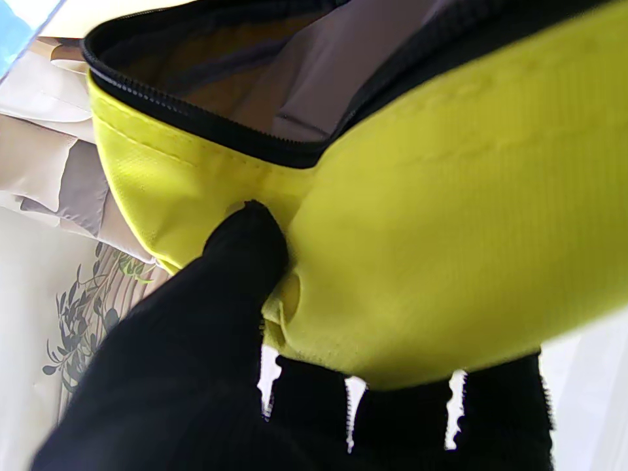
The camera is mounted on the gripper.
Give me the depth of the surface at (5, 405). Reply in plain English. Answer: It's 69.2 cm away.
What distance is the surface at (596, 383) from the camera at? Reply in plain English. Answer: Approximately 41.1 cm.
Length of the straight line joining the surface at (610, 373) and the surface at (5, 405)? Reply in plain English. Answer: That's roughly 101.4 cm.
